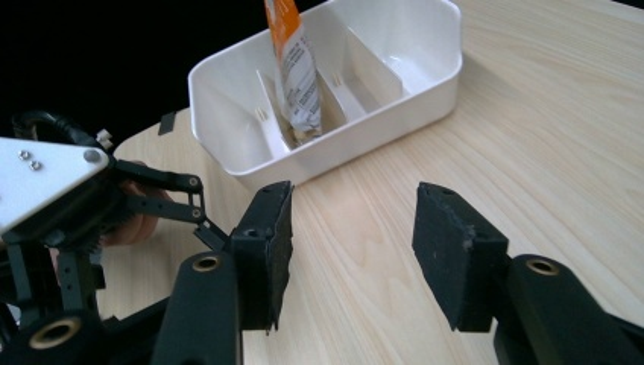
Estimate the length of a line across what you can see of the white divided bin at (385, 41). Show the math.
Actual span ≈ 23.0 cm
Opposite edges: (200, 144), (459, 24)
Apparent span = √((459 − 200)² + (144 − 24)²) = 285 px
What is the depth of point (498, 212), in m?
0.243
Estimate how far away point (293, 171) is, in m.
0.292
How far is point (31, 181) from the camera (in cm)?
15.7
